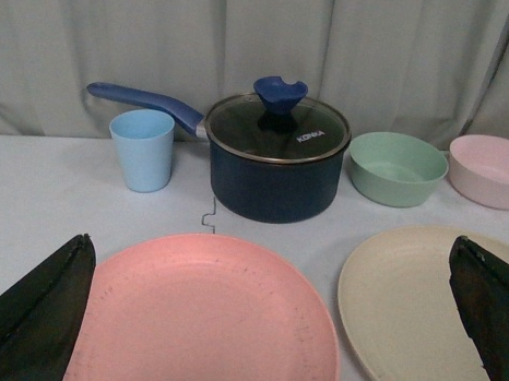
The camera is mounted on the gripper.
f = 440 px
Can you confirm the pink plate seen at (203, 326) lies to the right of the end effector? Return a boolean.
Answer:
false
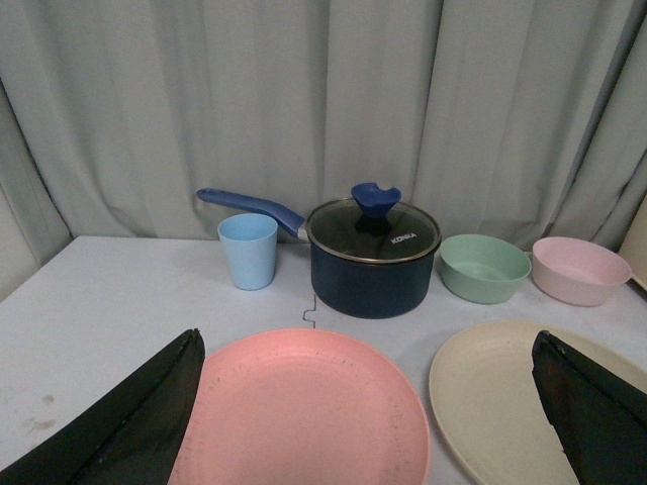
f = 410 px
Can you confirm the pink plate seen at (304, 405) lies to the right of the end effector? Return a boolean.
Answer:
false
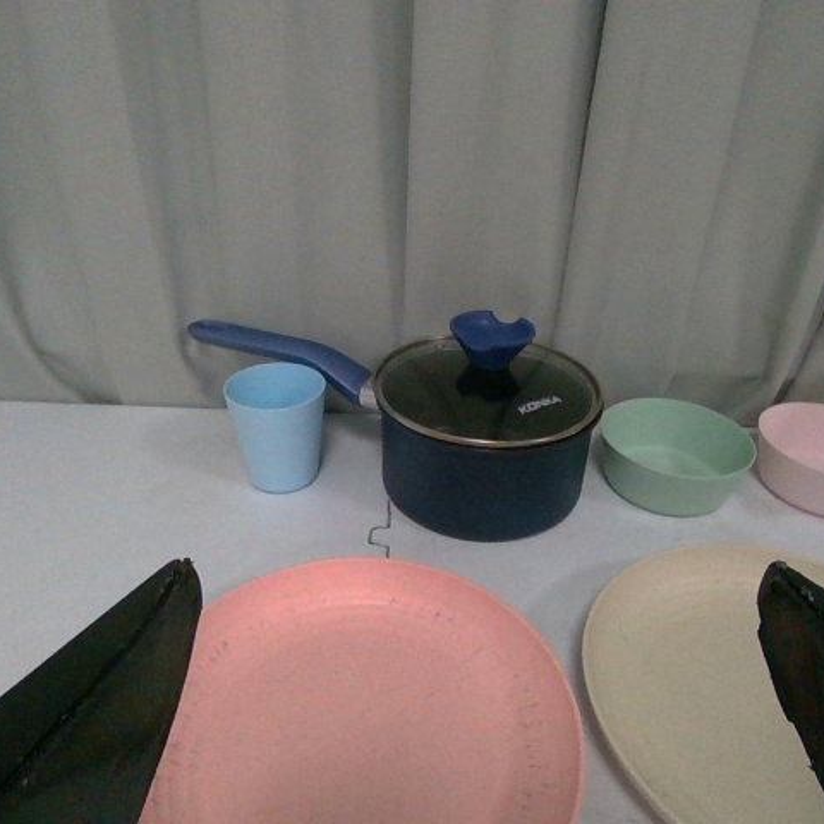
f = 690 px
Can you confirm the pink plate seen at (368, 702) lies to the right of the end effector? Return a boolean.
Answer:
false
